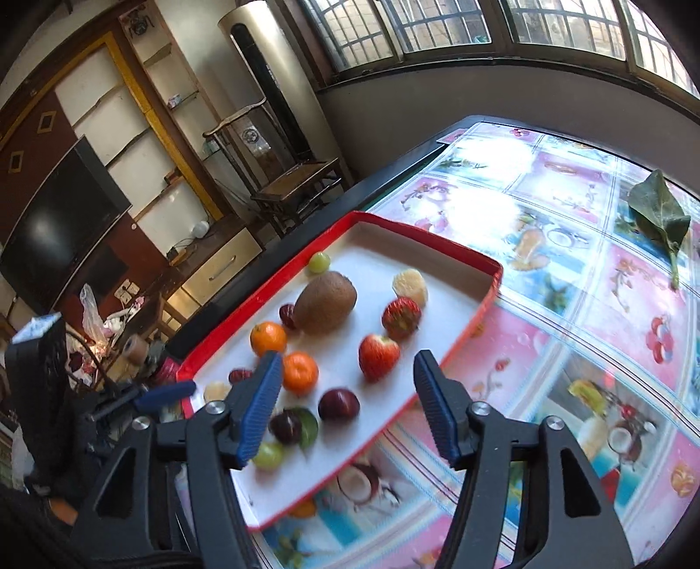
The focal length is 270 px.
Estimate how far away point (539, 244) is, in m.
0.219
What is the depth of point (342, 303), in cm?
22.7
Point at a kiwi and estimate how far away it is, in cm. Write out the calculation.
Position in the image: (327, 301)
Edge pixels: (304, 332), (344, 276)
Size in the image = sqrt((344 - 304)^2 + (332 - 276)^2) = 69 px
True size: about 6.2 cm
Depth = focal length * true size / size in the image = 270 * 6.2 / 69 = 24.3 cm
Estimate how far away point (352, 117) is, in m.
1.557
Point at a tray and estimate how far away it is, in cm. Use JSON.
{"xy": [368, 247], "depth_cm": 30.4}
